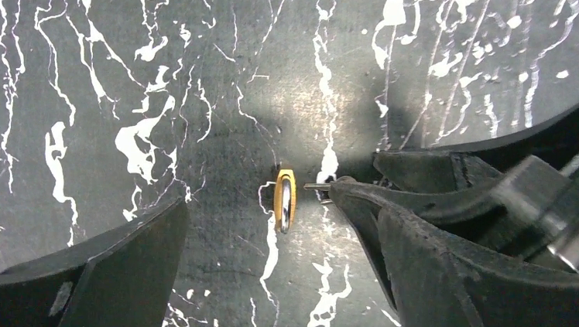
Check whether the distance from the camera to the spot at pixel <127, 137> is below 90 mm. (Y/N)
N
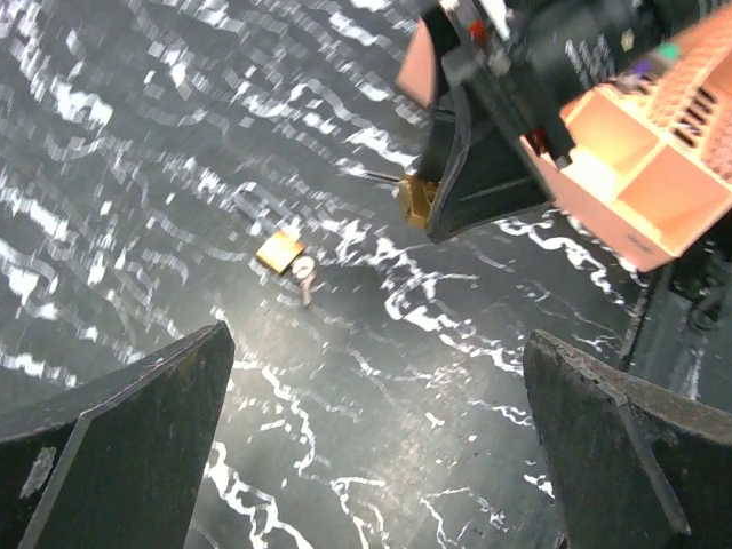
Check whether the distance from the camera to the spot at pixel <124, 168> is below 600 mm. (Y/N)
Y
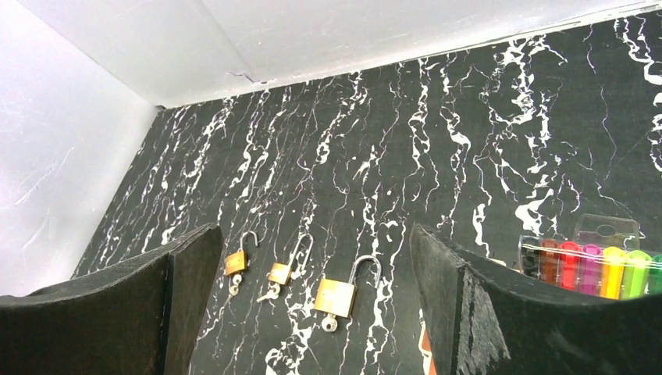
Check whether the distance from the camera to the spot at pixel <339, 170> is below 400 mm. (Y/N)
N
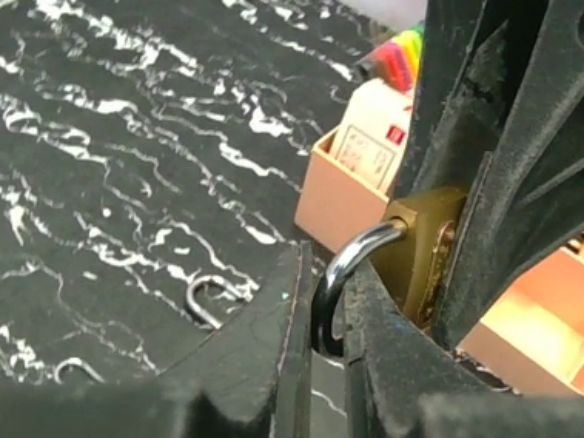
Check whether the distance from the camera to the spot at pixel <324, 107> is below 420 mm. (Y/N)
N
